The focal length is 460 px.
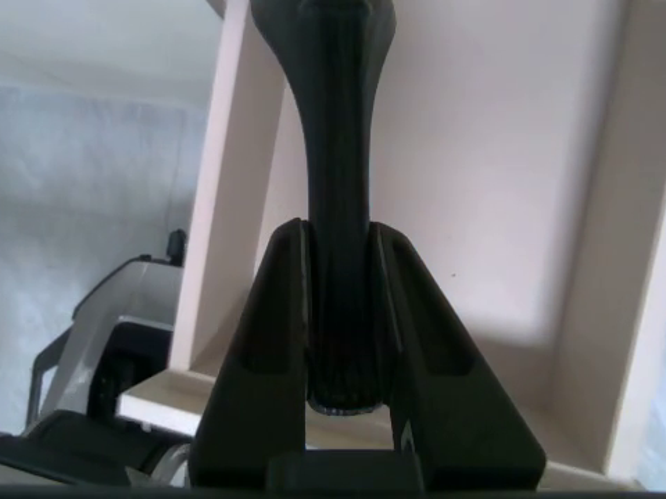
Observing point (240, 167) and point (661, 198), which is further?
point (240, 167)

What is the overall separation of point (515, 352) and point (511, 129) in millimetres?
223

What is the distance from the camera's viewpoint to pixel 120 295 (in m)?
0.687

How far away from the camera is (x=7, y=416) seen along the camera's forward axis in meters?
1.044

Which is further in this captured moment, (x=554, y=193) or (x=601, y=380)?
(x=554, y=193)

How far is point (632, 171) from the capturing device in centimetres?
37.2

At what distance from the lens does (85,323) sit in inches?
27.79

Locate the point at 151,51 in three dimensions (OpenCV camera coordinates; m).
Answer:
(-0.206, -0.225, 0.499)

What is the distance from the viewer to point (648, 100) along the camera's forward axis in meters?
0.366

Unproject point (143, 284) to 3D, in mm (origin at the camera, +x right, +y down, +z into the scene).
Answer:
(-292, 54, 678)

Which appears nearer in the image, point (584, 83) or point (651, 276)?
point (651, 276)

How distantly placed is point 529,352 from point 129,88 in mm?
677

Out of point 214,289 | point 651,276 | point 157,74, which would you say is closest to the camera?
point 651,276

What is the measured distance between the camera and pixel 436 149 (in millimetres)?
474

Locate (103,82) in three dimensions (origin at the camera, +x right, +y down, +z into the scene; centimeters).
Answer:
(-36.2, -26.3, 68.5)

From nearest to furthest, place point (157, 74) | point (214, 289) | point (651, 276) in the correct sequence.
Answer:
point (651, 276) < point (214, 289) < point (157, 74)

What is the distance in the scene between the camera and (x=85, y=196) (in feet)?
3.154

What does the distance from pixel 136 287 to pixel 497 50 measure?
0.579 meters

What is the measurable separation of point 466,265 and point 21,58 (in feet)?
2.190

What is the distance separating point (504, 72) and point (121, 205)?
2.630 feet

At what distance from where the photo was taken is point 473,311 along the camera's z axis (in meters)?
0.466

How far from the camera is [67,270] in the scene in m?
0.983

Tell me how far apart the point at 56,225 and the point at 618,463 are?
1.070 meters
